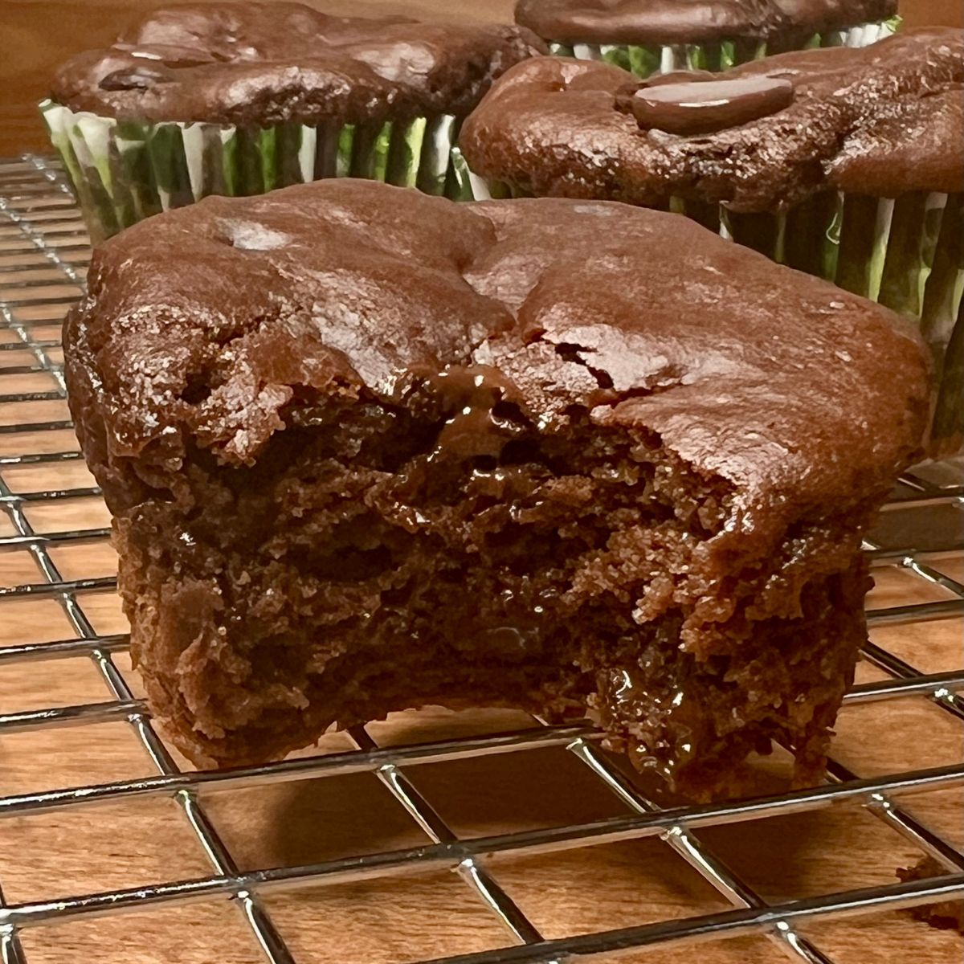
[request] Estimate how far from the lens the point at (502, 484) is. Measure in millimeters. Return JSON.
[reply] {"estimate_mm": 187}
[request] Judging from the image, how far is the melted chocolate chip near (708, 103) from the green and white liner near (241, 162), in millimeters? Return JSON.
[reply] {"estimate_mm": 80}
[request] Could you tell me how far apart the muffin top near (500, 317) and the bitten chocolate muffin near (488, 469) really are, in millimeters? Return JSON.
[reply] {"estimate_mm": 15}
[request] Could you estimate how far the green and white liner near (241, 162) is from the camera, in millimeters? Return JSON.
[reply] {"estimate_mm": 291}
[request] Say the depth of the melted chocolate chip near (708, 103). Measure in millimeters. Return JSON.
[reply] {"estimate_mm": 235}
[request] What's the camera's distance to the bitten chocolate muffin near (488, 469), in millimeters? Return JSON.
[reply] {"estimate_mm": 187}
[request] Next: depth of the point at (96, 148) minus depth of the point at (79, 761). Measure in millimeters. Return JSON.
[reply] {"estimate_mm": 92}
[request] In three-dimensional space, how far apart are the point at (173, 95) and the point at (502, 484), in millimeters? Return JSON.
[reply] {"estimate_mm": 119}
